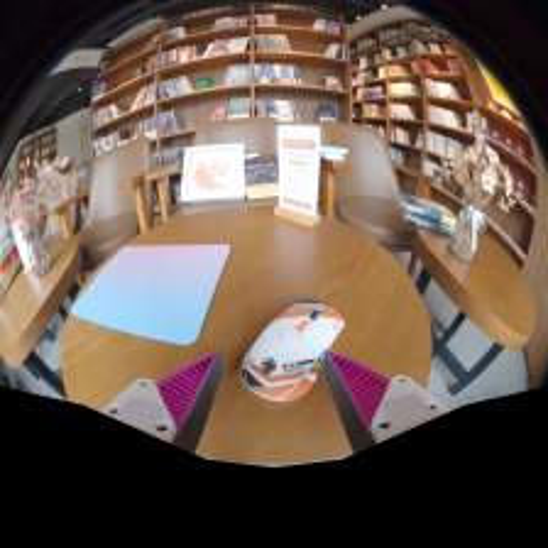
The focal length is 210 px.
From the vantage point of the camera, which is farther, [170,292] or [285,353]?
[170,292]

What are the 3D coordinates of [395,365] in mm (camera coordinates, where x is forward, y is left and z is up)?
(190, -132, -101)

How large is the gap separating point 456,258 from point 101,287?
73.5 cm

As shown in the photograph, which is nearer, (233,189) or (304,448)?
(304,448)

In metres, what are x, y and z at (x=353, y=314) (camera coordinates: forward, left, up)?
(0.252, -0.099, -0.051)

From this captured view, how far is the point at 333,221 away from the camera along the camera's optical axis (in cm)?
46.5

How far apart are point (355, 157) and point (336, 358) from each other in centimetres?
109.2

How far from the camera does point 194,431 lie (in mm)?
76

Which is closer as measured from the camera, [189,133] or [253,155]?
[253,155]

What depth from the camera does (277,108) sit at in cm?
140.2

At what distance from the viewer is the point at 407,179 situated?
227.4 centimetres

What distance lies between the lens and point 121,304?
0.26 m

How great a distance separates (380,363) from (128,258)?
1.478ft

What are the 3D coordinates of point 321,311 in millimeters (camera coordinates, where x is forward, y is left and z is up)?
(212, -48, -39)

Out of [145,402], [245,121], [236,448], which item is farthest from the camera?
[245,121]

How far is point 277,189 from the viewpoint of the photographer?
0.88 m

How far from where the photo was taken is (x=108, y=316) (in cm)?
23.4

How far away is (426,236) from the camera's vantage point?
0.43 metres

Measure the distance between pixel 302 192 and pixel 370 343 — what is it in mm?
331

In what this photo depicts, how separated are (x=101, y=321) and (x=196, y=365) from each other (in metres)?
0.22

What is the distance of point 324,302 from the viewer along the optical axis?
0.27 m

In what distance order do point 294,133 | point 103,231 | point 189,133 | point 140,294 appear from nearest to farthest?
1. point 140,294
2. point 294,133
3. point 103,231
4. point 189,133

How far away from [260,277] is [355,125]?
1095 mm
